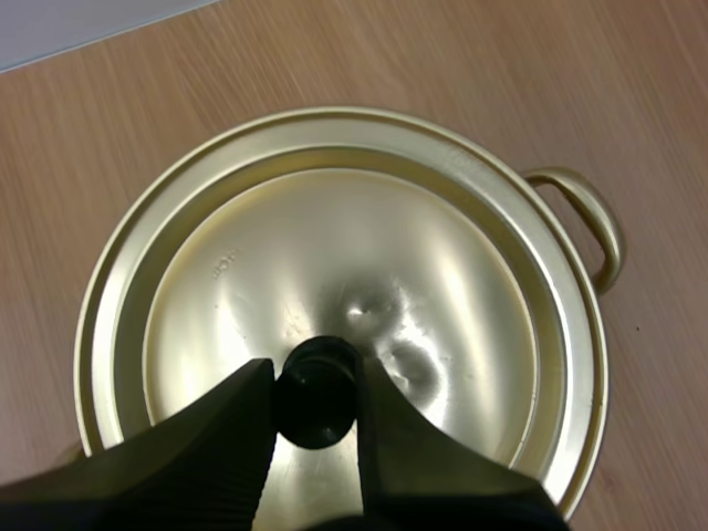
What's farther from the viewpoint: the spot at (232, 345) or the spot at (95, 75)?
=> the spot at (95, 75)
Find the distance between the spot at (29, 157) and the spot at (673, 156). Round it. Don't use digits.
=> thirty-six centimetres
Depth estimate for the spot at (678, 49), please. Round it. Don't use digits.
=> twenty-five centimetres
